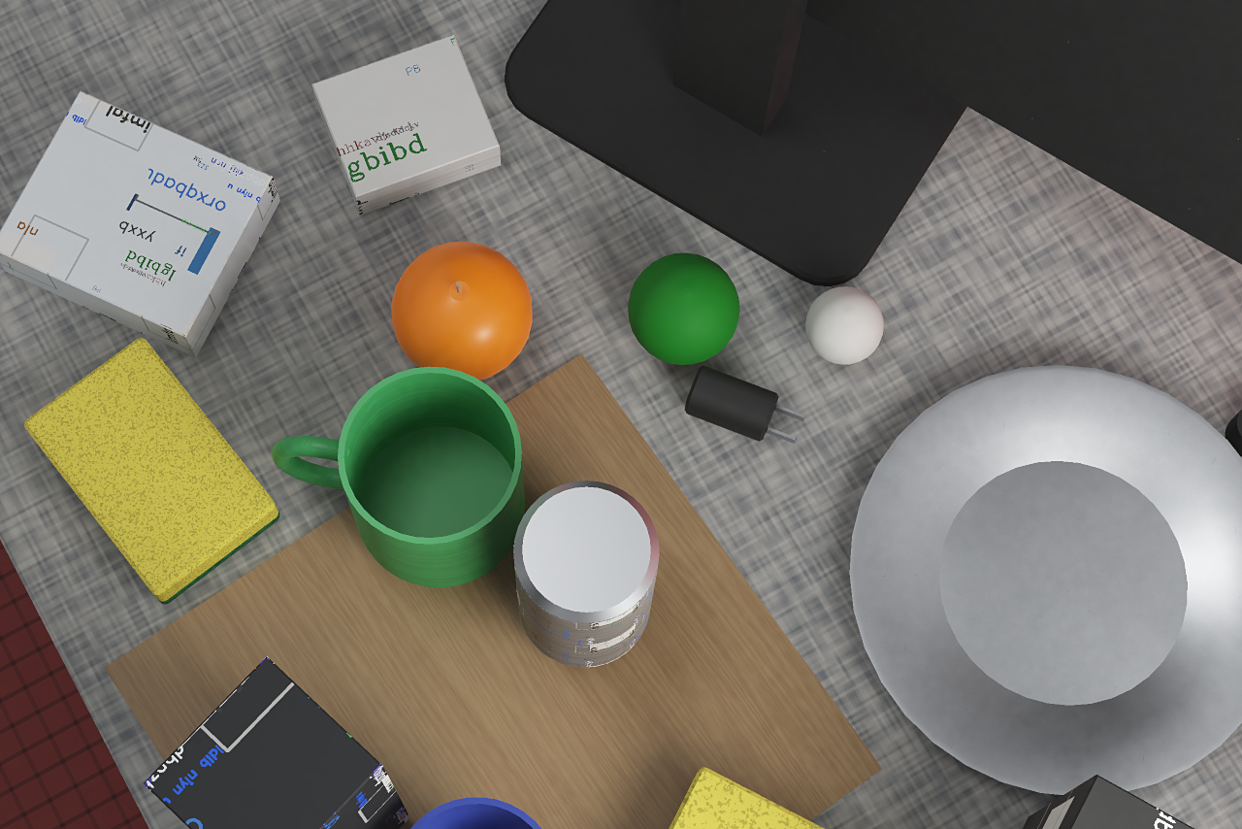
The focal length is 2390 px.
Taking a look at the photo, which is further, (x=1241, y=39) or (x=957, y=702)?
(x=957, y=702)

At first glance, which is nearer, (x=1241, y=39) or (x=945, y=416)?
(x=1241, y=39)

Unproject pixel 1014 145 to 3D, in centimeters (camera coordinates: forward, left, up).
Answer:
(127.3, -20.9, 14.3)

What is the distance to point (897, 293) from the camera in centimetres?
124.9

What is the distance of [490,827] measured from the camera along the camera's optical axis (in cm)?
111.2

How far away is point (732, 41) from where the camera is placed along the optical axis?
3.867 ft

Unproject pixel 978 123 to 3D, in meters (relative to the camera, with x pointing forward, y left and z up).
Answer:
(1.276, -0.191, 0.155)

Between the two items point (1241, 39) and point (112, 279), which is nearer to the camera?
point (1241, 39)

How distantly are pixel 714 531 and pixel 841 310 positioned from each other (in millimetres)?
129

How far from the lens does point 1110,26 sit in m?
1.018

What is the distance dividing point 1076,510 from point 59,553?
1.684 feet

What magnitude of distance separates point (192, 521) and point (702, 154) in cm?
32.6

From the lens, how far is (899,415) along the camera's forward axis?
4.036 feet

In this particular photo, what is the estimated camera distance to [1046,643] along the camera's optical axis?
1.195 m

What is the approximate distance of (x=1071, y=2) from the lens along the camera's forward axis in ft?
3.343

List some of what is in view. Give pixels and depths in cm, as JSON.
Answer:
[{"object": "sponge", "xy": [152, 470], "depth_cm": 118.7}, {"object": "box", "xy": [137, 223], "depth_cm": 121.2}]

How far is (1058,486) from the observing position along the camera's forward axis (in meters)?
1.217

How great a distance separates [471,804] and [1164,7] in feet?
1.500
